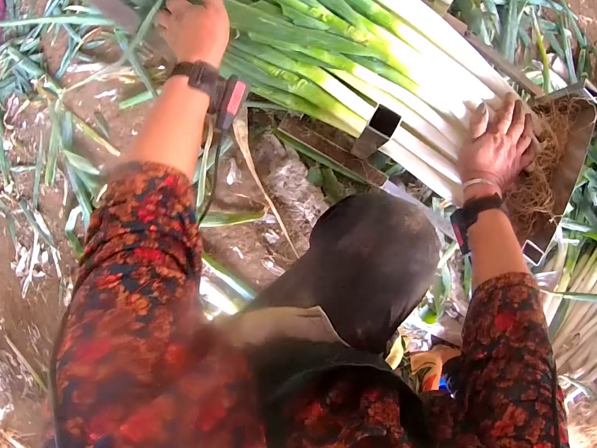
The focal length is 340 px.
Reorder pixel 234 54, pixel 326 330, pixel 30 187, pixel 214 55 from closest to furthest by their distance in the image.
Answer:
pixel 326 330 < pixel 214 55 < pixel 234 54 < pixel 30 187

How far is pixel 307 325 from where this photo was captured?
0.313 m

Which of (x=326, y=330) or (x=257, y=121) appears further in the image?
(x=257, y=121)

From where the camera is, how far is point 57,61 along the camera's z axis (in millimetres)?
735

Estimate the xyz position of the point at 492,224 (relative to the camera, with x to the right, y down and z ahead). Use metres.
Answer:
(0.234, 0.006, 0.356)

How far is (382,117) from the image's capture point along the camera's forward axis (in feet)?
0.900

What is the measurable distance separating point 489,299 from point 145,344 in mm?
323

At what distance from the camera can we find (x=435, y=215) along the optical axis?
0.532 metres

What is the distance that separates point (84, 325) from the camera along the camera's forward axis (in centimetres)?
17.5

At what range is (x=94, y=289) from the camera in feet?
0.652

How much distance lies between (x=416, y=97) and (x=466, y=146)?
0.317ft

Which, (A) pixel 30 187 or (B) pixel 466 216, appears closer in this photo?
(B) pixel 466 216

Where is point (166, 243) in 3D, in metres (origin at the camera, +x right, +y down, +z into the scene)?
(-0.110, 0.018, 0.268)

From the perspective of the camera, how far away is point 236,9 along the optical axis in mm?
365

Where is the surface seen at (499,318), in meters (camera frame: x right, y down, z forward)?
(0.207, 0.100, 0.291)

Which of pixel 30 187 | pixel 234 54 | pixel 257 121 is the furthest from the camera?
pixel 30 187

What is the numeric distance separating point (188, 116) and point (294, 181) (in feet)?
1.390

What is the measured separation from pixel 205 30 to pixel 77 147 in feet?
2.151

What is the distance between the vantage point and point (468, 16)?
570 mm

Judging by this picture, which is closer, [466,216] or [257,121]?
[466,216]

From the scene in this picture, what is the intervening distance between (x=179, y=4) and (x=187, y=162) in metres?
0.219

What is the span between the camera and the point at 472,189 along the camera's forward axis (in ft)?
1.356

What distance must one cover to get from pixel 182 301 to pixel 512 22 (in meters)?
0.915
